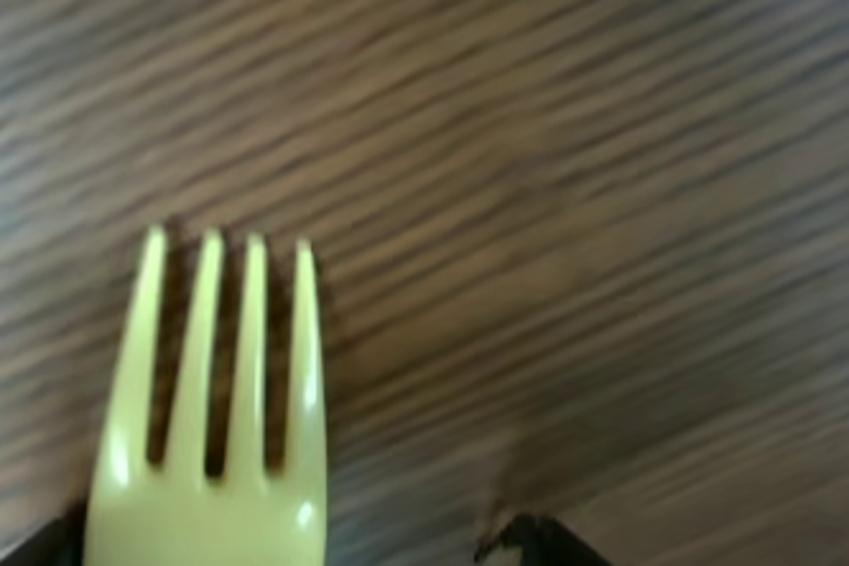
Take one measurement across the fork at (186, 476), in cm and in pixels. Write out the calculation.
Physical span ~ 2.6 cm
Edges: (96, 472), (325, 483)
Apparent span = sqrt((325 - 96)**2 + (483 - 472)**2) = 229 px
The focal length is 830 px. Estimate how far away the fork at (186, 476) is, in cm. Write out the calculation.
Depth = focal length * physical span / apparent span = 830 * 2.6 / 229 = 9.4 cm
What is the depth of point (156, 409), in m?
0.093
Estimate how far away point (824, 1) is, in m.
0.087
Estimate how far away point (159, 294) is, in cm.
8.9
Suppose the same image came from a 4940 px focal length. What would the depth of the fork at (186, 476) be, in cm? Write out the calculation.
Depth = focal length * physical span / apparent span = 4940 * 2.6 / 229 = 56.1 cm
